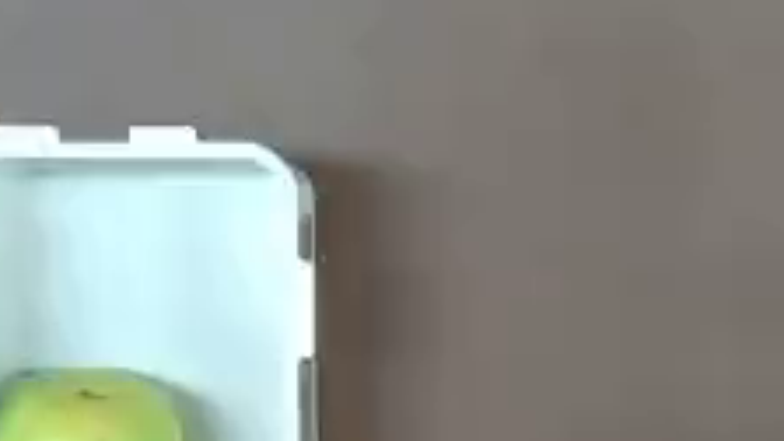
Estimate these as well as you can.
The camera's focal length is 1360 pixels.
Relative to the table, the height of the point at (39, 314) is 0 centimeters.
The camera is 61 centimeters above the table.
